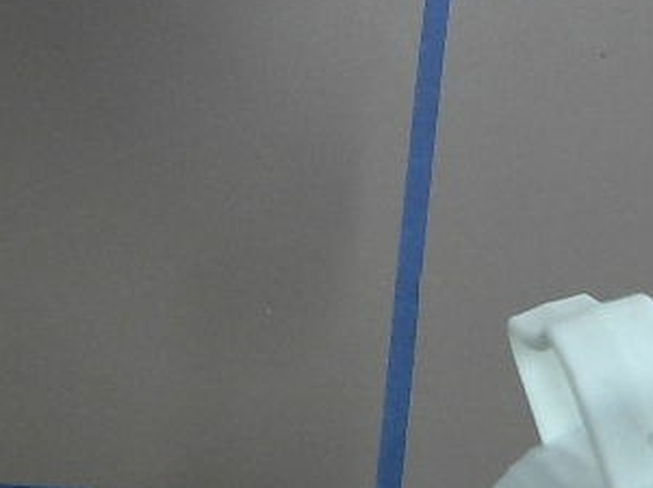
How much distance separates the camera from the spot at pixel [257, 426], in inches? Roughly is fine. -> 14 inches.
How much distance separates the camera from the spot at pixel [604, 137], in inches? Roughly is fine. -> 16 inches.
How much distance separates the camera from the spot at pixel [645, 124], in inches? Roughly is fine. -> 16 inches.
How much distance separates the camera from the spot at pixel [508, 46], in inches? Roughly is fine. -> 15 inches.
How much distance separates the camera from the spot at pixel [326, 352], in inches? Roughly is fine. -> 14 inches.
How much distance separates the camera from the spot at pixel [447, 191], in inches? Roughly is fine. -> 15 inches.
